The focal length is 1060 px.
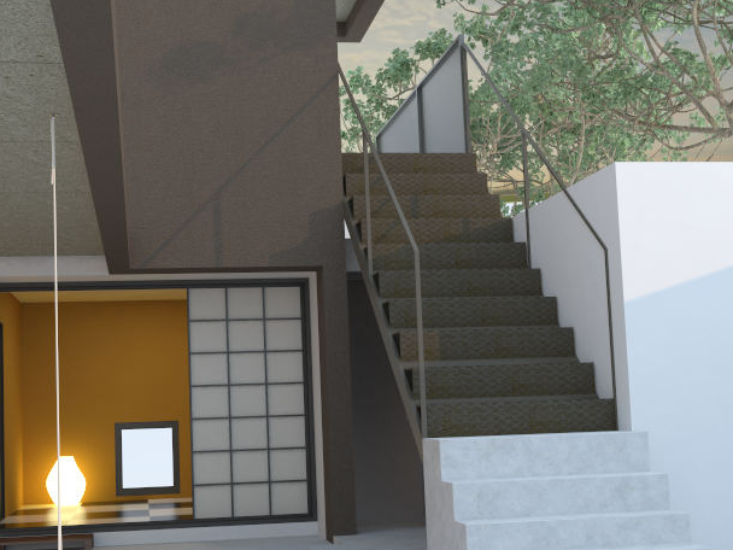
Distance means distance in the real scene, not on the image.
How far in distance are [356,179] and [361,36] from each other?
168 inches

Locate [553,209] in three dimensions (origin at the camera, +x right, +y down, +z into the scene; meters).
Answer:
(1.21, -0.42, 7.03)

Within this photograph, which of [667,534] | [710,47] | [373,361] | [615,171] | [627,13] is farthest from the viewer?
[710,47]

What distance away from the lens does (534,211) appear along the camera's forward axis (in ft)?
24.1

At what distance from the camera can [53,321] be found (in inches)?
425

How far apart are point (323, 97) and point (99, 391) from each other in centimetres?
444

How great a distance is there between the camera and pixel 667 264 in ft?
20.1

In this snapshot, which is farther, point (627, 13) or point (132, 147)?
point (627, 13)

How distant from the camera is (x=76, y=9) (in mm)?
2818

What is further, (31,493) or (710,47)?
(710,47)

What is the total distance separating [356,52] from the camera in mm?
20918

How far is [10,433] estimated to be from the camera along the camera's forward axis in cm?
957

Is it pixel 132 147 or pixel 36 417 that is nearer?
pixel 132 147

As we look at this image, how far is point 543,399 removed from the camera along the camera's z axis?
6.30m

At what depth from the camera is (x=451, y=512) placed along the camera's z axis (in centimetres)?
536

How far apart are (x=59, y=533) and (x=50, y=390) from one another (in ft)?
23.0

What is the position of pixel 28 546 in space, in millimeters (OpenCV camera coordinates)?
(-2555, 2054, 7825)

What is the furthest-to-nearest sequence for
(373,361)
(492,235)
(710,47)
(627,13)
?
(710,47), (627,13), (373,361), (492,235)

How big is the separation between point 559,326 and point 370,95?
8.54 meters

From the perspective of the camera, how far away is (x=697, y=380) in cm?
608

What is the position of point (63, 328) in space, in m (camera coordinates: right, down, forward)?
(-3.13, 0.55, 10.80)

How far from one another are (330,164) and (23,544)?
3.69 m

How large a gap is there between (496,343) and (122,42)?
3568 mm
